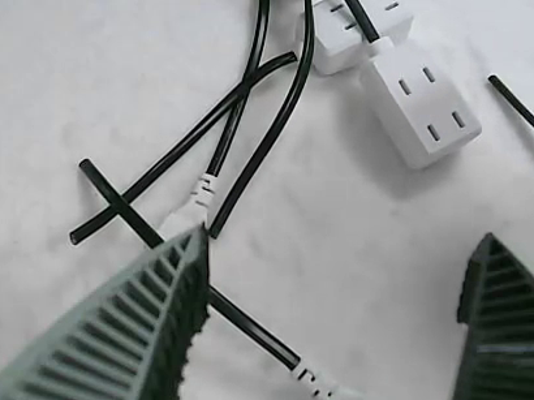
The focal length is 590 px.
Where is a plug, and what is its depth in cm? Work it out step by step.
Position in the image: (429, 121)
Opposite edges: (377, 42), (449, 152)
Size in the image = √((449 − 377)² + (152 − 42)²) = 131 px
Actual size ≈ 5.2 cm
Depth = focal length × actual size / size in the image = 590 × 5.2 / 131 = 23.4 cm
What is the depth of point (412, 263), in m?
0.208
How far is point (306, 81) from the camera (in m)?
0.238
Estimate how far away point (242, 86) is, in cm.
23.8
